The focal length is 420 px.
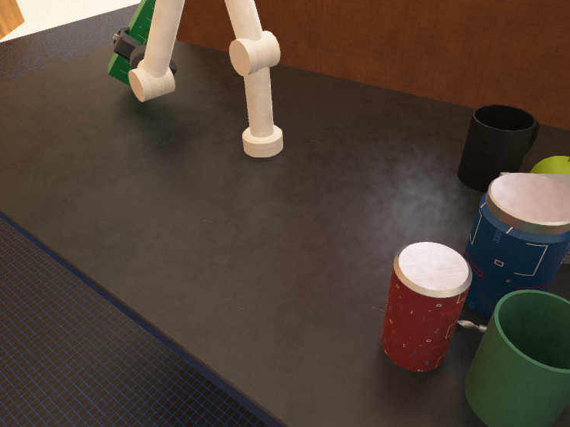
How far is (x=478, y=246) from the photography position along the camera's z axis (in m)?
0.429

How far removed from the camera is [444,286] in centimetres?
34.7

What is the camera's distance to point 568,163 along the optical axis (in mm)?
563

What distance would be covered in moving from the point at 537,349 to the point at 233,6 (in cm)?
57.5

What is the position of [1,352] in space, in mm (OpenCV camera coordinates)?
(-853, 420, 1272)

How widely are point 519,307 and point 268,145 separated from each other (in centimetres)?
47.1

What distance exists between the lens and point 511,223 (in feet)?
1.271

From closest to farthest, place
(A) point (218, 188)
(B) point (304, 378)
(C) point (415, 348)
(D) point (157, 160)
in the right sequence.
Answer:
(C) point (415, 348)
(B) point (304, 378)
(A) point (218, 188)
(D) point (157, 160)

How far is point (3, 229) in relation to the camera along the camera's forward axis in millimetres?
1727

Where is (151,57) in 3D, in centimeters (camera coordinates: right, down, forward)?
(-21.9, -25.6, 69.4)

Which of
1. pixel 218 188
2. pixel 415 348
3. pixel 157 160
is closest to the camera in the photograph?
pixel 415 348

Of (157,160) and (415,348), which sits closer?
(415,348)

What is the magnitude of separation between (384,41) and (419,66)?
0.107 m

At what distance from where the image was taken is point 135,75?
70.3 cm

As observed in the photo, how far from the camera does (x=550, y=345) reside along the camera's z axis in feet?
1.235

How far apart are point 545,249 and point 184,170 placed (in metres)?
0.544

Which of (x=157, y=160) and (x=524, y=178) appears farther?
(x=157, y=160)

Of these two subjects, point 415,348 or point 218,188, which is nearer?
point 415,348

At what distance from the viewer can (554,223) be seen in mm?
371

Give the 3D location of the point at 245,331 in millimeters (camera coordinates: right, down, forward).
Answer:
(-44, 131, 467)

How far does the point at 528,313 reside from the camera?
372 mm

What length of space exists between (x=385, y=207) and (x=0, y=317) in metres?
1.357

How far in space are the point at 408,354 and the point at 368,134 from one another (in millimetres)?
483
